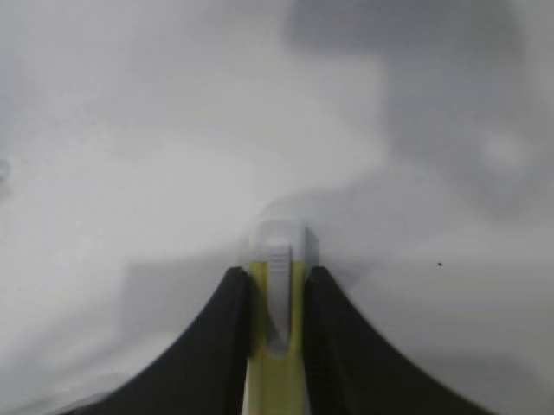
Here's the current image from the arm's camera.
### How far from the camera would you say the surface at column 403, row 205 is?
In this image, the depth of the surface at column 403, row 205 is roughly 12.7 cm.

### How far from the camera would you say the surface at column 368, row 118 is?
In this image, the depth of the surface at column 368, row 118 is roughly 12.4 cm.

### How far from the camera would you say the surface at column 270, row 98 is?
In this image, the depth of the surface at column 270, row 98 is roughly 12.2 cm.

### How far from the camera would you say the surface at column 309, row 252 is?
In this image, the depth of the surface at column 309, row 252 is roughly 12.6 cm.

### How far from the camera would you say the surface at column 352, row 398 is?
In this image, the depth of the surface at column 352, row 398 is roughly 6.2 cm.

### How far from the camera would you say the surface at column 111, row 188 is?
In this image, the depth of the surface at column 111, row 188 is roughly 12.1 cm.

